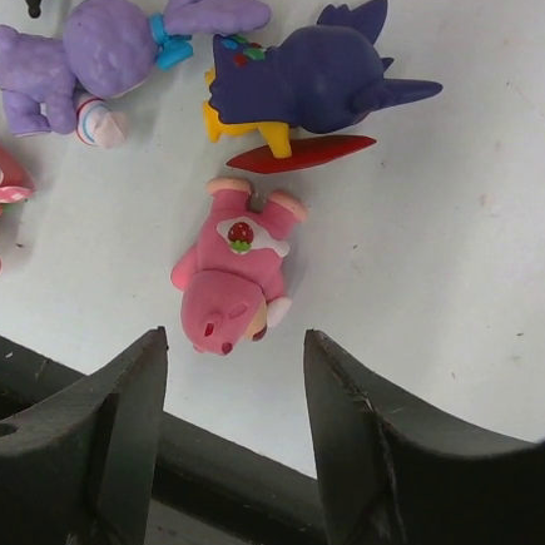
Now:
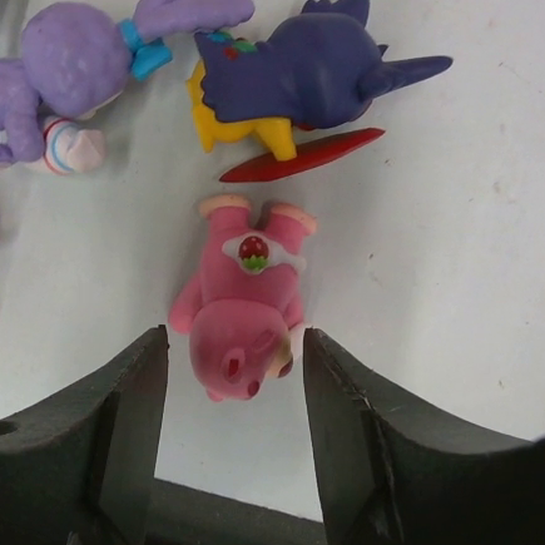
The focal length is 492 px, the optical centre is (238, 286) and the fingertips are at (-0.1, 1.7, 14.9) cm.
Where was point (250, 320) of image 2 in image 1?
[232, 291]
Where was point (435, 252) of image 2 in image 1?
[414, 251]
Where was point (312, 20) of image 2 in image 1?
[320, 33]
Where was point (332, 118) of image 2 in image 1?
[325, 127]
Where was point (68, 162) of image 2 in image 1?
[95, 137]
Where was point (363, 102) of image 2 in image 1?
[357, 115]
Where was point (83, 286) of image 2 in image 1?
[104, 237]
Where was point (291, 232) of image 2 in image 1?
[282, 218]
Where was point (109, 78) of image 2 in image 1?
[135, 70]
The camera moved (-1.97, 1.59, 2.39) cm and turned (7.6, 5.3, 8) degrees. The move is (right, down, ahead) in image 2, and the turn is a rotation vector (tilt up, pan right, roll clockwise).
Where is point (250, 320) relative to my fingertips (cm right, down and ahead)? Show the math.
In image 1: (232, 291)
Lens distortion: small
Without the rotation = (232, 291) rotated by (-7.6, -5.3, -8) degrees = (191, 361)
Shift in x = 191 - 250 = -59 px
Pixels from centre = 191 - 238 = -47 px
Depth = (focal length × move right - pixels from centre × move ahead) / shift = (492 × (-1.97) - (-47) × 2.39) / (-59) = (-969.24 - (-112.33)) / (-59) = -856.91 / (-59) = 14.5 cm
Right of the camera = (x - centre x) × depth / focal length = (250 - 238) × 14.5 / 492 = 0.4 cm
Down from the camera = (y - centre y) × depth / focal length = (320 - 286) × 14.5 / 492 = 1.0 cm
Offset = (right, down, depth) - fingertips = (0.4, 1.0, 14.5) - (-0.1, 1.7, 14.9) = (0.5, -0.7, -0.4) cm
Would closing now pinch that exact spot? yes
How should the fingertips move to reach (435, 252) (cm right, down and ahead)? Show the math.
In image 1: (414, 251)
Lens distortion: small
Without the rotation = (414, 251) rotated by (-7.6, -5.3, -8) degrees = (362, 296)
Shift in x = 362 - 435 = -73 px
Pixels from centre = 362 - 238 = 124 px
Depth = (focal length × move right - pixels from centre × move ahead) / shift = (492 × (-1.97) - 124 × 2.39) / (-73) = (-969.24 - 296.36) / (-73) = -1265.6 / (-73) = 17.3 cm
Right of the camera = (x - centre x) × depth / focal length = (435 - 238) × 17.3 / 492 = 6.9 cm
Down from the camera = (y - centre y) × depth / focal length = (252 - 286) × 17.3 / 492 = -1.2 cm
Offset = (right, down, depth) - fingertips = (6.9, -1.2, 17.3) - (-0.1, 1.7, 14.9) = (7.0, -2.9, 2.4) cm
Would closing now pinch that exact spot? no
